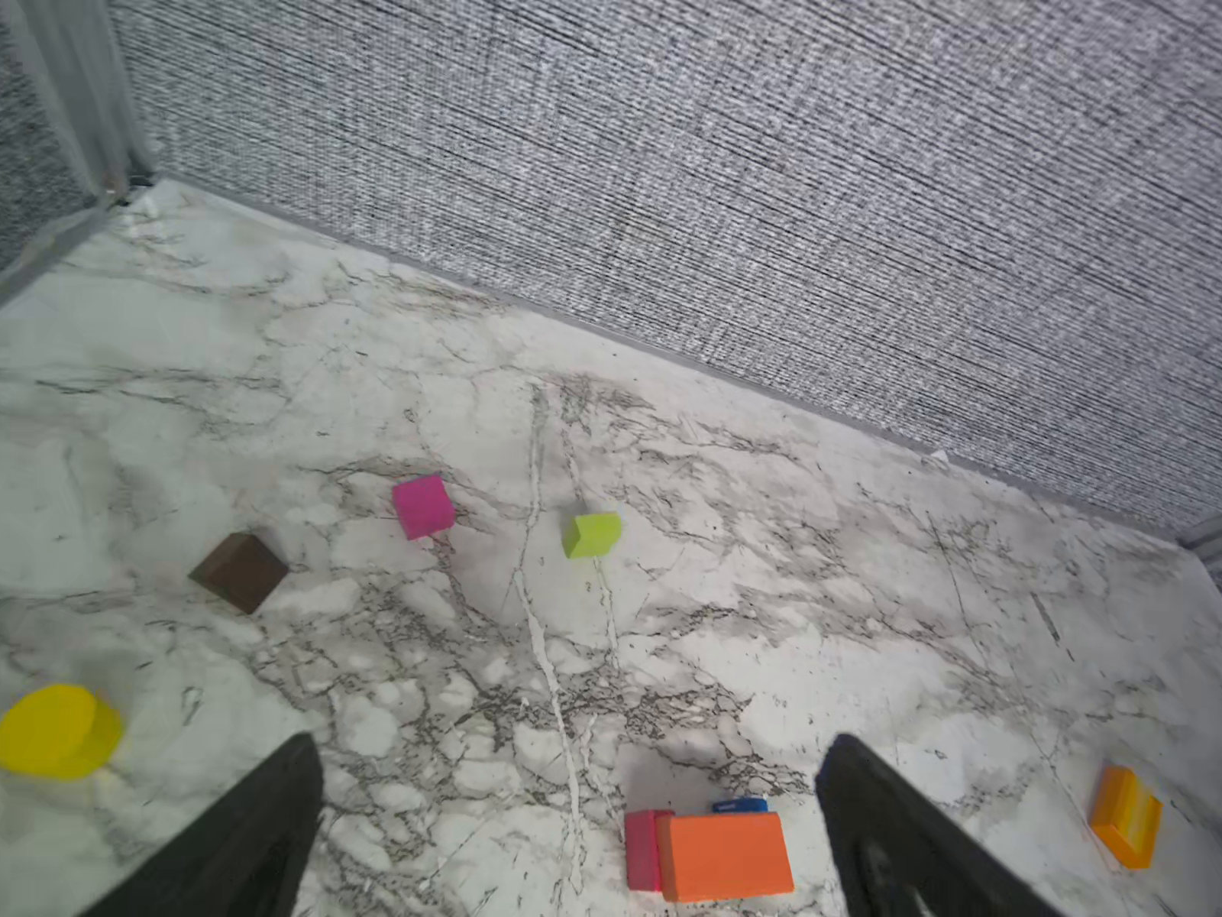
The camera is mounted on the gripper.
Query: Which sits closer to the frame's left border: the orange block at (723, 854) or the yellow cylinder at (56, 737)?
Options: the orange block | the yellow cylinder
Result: the yellow cylinder
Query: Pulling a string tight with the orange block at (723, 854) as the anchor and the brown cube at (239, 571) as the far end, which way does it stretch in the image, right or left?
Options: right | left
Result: left
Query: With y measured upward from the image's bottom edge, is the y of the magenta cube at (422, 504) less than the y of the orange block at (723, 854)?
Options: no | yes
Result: no
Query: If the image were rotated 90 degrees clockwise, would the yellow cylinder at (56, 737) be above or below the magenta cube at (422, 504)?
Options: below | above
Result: above
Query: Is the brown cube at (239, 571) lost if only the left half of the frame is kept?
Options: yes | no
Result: no
